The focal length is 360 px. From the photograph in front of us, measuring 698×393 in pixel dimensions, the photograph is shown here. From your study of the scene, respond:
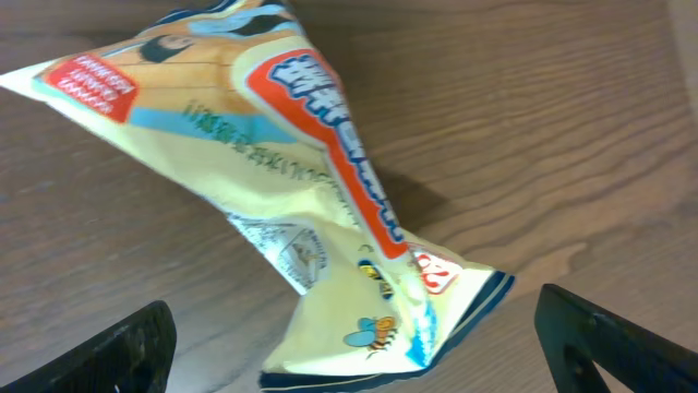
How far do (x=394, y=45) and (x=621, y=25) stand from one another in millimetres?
209

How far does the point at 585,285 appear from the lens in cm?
26.1

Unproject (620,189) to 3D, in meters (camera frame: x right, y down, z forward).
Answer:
(0.217, -0.004, 0.277)

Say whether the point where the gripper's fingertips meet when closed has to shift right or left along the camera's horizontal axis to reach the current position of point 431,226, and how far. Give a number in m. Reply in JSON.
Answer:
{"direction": "right", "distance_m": 0.055}

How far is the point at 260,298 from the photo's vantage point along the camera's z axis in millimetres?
191

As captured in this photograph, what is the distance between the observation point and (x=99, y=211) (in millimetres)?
171

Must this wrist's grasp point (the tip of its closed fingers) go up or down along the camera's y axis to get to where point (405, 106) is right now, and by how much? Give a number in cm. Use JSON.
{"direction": "up", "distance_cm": 9.1}

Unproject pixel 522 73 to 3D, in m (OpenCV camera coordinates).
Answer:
(0.128, -0.088, 0.254)

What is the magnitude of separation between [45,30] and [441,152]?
0.221 meters

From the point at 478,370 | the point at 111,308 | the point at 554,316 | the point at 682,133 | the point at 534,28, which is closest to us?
the point at 554,316

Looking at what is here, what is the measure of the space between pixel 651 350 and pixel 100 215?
20.5 cm

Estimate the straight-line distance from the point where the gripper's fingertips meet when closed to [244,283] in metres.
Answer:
0.110

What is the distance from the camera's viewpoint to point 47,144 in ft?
0.544

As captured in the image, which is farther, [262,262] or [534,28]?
[534,28]

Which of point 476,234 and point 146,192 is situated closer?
point 146,192

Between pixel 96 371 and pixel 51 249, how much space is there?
5.39 inches

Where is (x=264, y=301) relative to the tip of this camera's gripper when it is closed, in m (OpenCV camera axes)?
(-0.044, 0.023, 0.097)

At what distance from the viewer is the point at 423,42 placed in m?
0.231

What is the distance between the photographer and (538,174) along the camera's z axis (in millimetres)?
253

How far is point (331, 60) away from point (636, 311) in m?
0.300

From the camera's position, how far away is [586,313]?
2.89 inches

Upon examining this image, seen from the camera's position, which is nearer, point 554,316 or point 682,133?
point 554,316

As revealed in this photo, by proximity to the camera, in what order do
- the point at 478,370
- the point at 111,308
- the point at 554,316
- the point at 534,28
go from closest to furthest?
the point at 554,316
the point at 111,308
the point at 478,370
the point at 534,28

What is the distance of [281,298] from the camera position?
0.195m

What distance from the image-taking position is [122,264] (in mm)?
172

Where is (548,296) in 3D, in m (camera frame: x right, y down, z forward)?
(0.049, 0.025, 0.085)

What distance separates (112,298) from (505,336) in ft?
0.773
